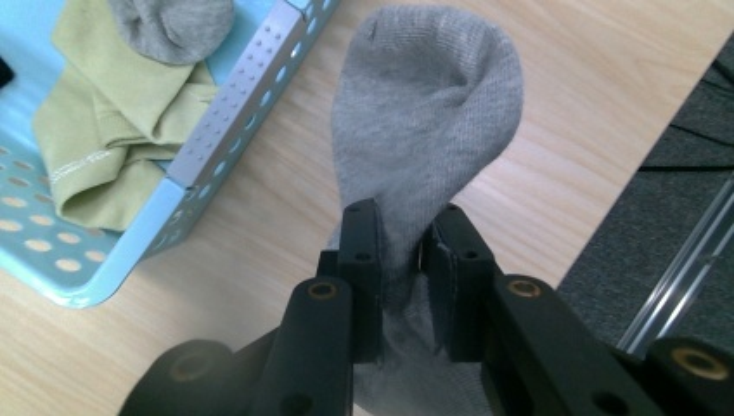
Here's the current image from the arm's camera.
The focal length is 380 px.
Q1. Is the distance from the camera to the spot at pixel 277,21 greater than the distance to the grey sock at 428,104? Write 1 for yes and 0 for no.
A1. 1

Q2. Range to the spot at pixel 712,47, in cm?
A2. Its depth is about 21.7 centimeters.

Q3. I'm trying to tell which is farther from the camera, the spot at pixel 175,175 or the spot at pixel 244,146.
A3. The spot at pixel 244,146 sits farther back.

